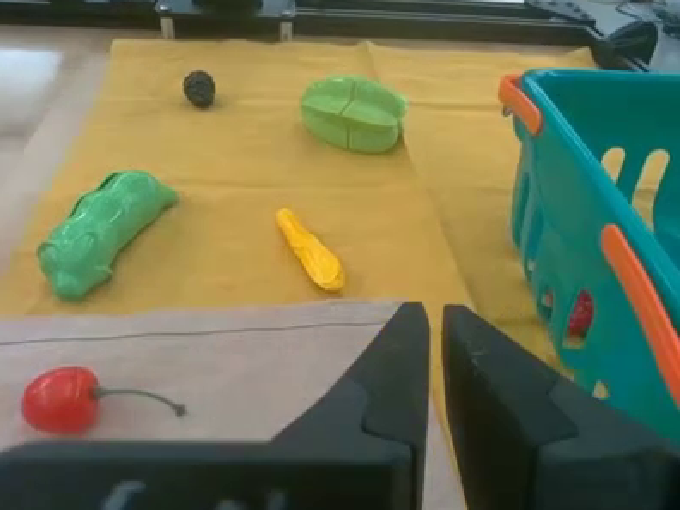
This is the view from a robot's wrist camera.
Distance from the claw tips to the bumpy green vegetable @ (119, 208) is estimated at 22.1 cm.
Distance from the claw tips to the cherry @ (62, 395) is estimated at 15.8 cm.
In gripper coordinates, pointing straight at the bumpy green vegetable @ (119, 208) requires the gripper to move down.
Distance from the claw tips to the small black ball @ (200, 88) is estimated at 34.8 cm.
